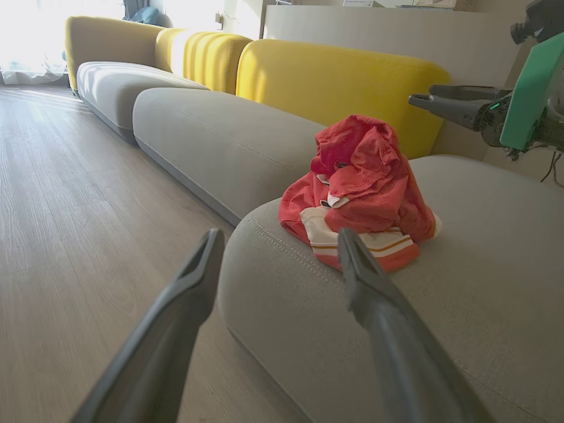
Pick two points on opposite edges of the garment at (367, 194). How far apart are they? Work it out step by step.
Real size ≈ 19.9 cm
Edges: (289, 232), (412, 174)
Apparent size = √((412 − 289)² + (232 − 174)²) = 136 px
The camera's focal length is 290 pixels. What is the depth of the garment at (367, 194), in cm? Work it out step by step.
Depth = focal length × real size / apparent size = 290 × 19.9 / 136 = 42.4 cm
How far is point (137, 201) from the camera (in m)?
1.13
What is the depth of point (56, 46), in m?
2.81
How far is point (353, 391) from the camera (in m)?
0.37
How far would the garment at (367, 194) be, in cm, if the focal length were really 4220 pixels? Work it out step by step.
Depth = focal length × real size / apparent size = 4220 × 19.9 / 136 = 617.5 cm
